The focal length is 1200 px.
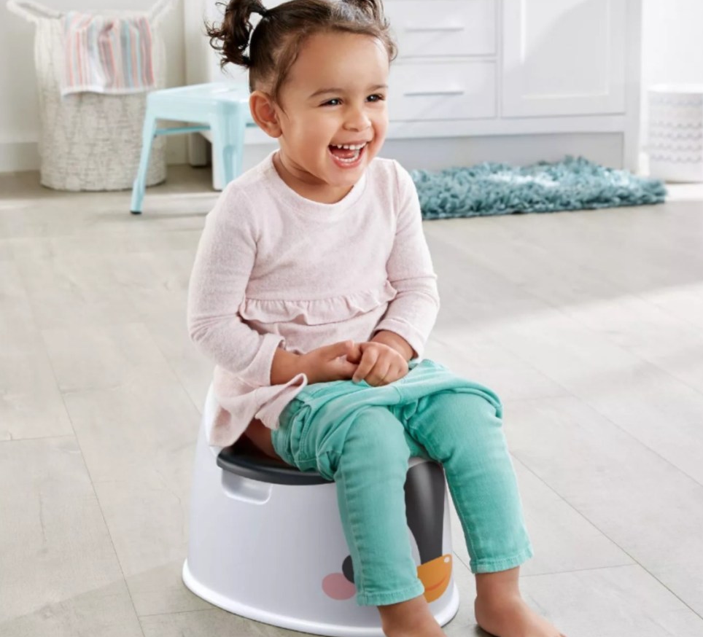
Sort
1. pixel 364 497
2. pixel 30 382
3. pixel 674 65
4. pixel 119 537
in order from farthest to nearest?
pixel 674 65 > pixel 30 382 > pixel 119 537 > pixel 364 497

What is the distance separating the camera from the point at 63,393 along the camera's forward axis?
73.8 inches

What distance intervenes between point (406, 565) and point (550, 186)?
236 cm

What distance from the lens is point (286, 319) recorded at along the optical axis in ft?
4.06

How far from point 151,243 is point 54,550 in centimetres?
160

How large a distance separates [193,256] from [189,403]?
970 mm

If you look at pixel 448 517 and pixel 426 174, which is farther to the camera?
pixel 426 174

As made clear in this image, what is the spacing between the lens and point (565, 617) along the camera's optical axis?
119 cm

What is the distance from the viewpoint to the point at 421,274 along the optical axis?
4.32 feet

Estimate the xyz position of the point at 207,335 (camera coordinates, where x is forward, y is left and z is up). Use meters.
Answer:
(1.21, 0.15, -0.02)

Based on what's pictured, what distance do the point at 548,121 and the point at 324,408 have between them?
2722 mm

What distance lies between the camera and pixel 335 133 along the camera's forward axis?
1185mm

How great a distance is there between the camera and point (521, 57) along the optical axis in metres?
3.63

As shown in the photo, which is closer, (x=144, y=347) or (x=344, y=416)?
(x=344, y=416)

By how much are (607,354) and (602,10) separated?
1931 mm

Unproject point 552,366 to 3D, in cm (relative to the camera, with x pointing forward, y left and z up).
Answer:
(197, -33, -8)

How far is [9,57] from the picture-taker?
3793 mm

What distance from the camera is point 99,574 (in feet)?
4.25

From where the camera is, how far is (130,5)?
12.6 feet

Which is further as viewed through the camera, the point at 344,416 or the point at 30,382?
the point at 30,382

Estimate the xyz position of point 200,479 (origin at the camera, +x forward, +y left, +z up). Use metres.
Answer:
(1.25, 0.16, -0.17)

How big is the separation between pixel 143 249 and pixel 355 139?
171 centimetres

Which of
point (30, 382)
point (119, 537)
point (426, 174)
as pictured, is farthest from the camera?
point (426, 174)
